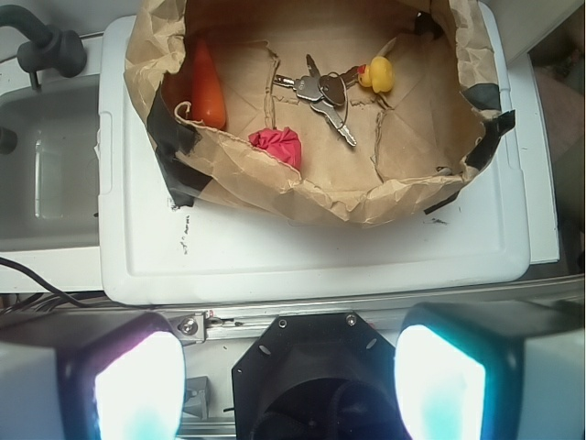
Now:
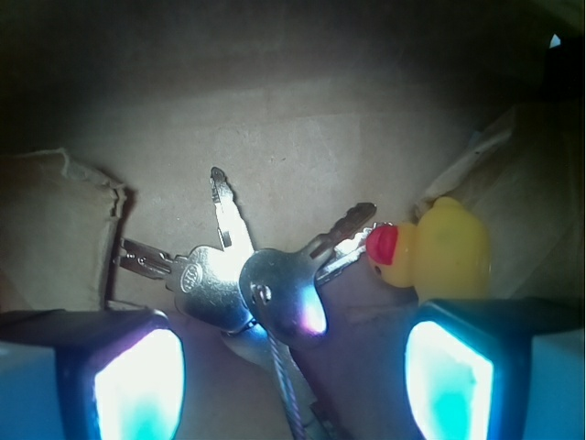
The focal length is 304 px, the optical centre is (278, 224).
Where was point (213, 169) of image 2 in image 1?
[307, 54]
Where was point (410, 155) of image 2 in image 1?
[371, 52]
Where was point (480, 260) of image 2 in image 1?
[388, 71]
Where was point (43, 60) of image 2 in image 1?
[254, 13]
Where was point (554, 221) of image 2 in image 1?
[419, 72]
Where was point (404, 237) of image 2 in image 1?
[367, 67]
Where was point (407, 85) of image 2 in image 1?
[370, 31]
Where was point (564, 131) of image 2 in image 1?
[421, 44]
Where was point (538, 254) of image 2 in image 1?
[413, 83]
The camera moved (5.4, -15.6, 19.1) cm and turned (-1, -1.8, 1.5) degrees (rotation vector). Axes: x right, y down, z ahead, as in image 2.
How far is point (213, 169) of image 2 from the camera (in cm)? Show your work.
Same point in image 1: (307, 54)
Lens distortion: small
With the camera's turn undone = (307, 54) rotated by (1, 1.8, -1.5) degrees = (312, 46)
Shift in y = 46 - 169 = -123 px
Pixels from centre = 46 - 224 = -178 px
Depth = (focal length * move down - pixels from centre * move ahead) / shift = (304 * (-15.6) - (-178) * 19.1) / (-123) = (-4742.4 - (-3399.8)) / (-123) = -1342.6 / (-123) = 10.9 cm
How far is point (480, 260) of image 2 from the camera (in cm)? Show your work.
Same point in image 1: (388, 71)
Lens distortion: too large to triangulate
Depth ~ 7.2 cm
